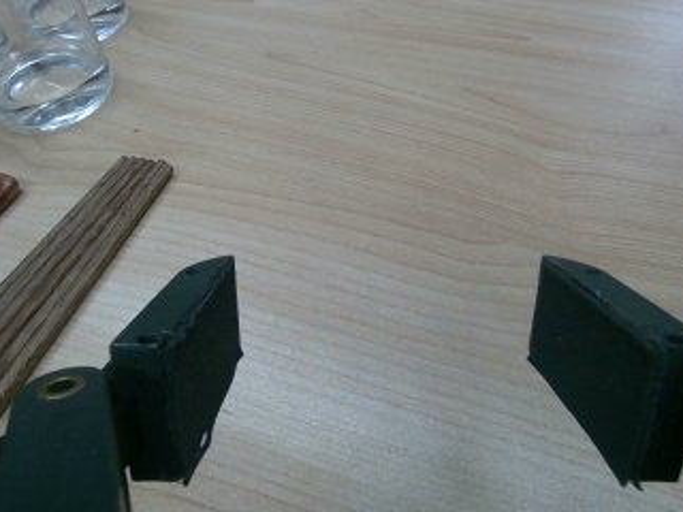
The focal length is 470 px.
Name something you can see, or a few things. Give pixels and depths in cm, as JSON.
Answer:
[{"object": "chopsticks", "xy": [33, 289], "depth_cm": 18.0}]

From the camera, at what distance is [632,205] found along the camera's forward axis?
0.194 m

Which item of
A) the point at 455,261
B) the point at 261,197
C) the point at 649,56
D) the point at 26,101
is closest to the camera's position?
the point at 455,261

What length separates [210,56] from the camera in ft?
0.889

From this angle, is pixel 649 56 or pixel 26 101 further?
pixel 649 56

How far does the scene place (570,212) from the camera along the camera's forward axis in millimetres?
194

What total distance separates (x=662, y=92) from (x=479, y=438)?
20.7 cm

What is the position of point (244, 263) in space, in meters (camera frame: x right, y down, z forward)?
(-0.039, 0.003, 0.187)

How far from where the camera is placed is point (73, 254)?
188 millimetres

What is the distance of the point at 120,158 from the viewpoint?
0.722ft

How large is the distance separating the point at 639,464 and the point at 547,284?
0.115ft

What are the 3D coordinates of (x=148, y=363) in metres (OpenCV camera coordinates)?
(-0.028, 0.015, 0.066)

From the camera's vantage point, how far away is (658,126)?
221 millimetres

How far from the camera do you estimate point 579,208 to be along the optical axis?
19.5 centimetres

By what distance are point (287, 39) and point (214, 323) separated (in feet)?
0.787

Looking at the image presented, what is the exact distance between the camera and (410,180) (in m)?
0.208

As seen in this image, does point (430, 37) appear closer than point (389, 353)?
No

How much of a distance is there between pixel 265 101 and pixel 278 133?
2.7 cm
